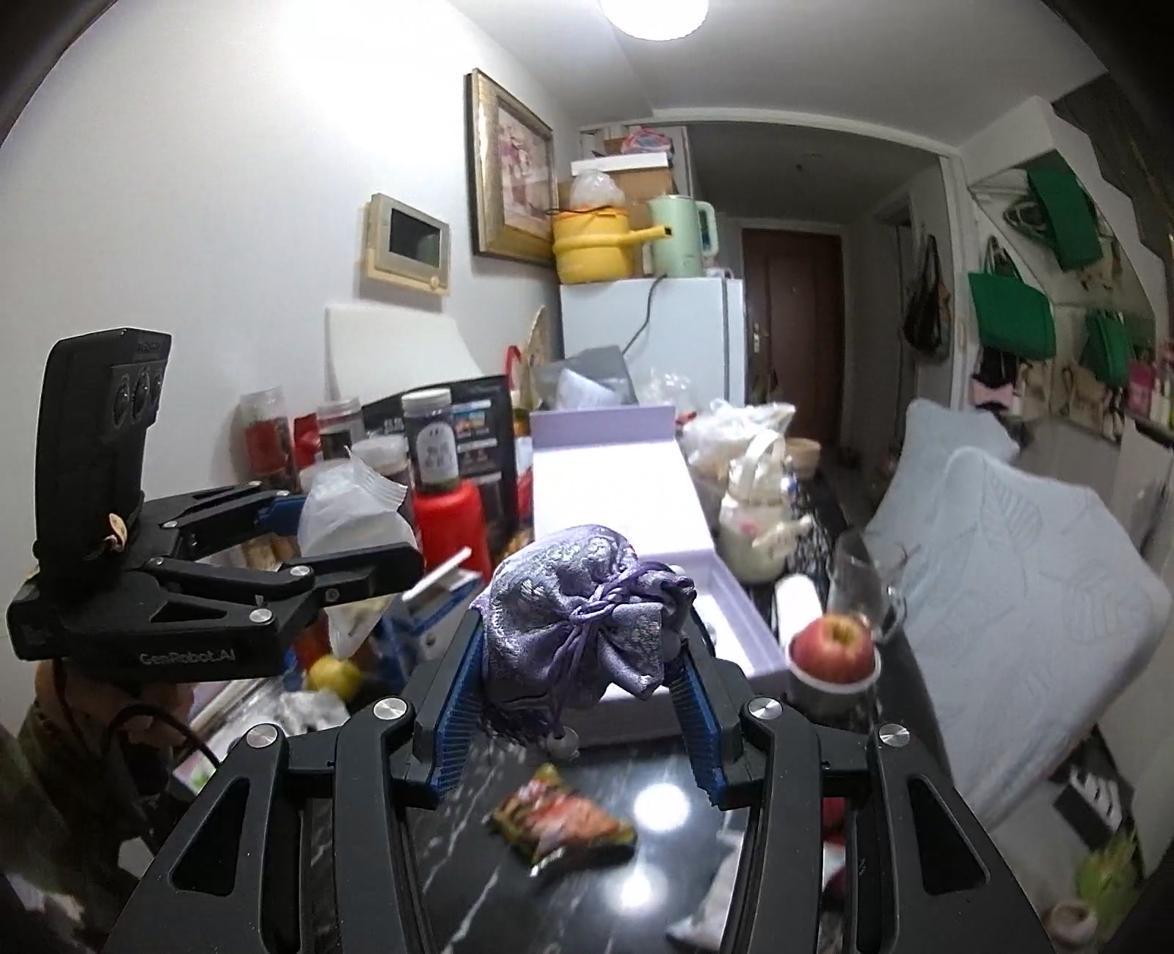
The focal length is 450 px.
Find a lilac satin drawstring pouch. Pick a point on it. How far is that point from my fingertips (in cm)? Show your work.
Where the fingertips would meet: at (581, 625), depth ~ 12.9 cm
Lilac satin drawstring pouch: at (577, 614), depth ~ 9.8 cm
Forward = object depth - fingertip depth = 9.8 - 12.9 = -3.1 cm
Right of the fingertips ~ -0.1 cm
Down from the fingertips ~ -1.1 cm
Straight-line distance = sqrt(forward**2 + right**2 + down**2) = sqrt((-3.1)**2 + (-0.1)**2 + (-1.1)**2) = 3.3 cm
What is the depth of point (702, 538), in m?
0.552
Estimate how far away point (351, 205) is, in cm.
52.7
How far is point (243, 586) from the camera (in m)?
0.110
